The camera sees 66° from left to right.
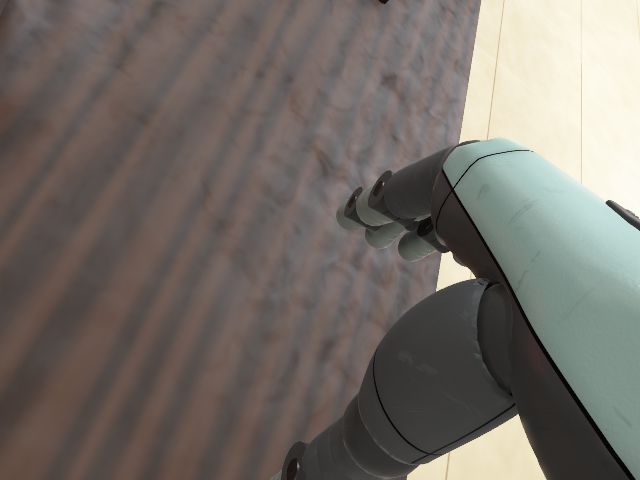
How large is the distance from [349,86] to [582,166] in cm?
219.4

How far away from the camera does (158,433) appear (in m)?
0.325

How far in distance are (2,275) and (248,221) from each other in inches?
6.88

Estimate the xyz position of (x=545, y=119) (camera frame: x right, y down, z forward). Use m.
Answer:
(1.045, -0.558, 2.293)

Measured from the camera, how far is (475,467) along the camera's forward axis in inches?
57.92

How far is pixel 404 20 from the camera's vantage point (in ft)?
1.976

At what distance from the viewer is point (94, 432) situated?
1.007ft

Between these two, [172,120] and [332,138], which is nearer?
[172,120]

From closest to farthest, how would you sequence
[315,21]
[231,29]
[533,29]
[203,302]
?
1. [203,302]
2. [231,29]
3. [315,21]
4. [533,29]

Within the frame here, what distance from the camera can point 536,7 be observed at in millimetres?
2593

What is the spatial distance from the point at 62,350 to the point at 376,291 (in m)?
0.258

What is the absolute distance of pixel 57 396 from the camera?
0.303 metres

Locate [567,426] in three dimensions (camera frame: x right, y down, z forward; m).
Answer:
(0.036, 0.027, 0.072)

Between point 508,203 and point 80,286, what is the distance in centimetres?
30.1

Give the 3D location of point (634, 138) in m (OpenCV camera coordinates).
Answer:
(1.733, -0.559, 2.727)

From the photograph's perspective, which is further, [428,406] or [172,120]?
[172,120]

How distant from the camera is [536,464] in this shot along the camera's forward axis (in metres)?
1.603

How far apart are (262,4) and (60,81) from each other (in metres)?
0.218

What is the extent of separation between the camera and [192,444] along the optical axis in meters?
0.334

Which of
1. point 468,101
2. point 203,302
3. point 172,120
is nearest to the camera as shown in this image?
point 203,302

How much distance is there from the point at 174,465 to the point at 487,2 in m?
2.547

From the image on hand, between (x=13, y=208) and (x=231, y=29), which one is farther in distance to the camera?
(x=231, y=29)

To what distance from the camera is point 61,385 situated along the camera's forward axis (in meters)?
0.305
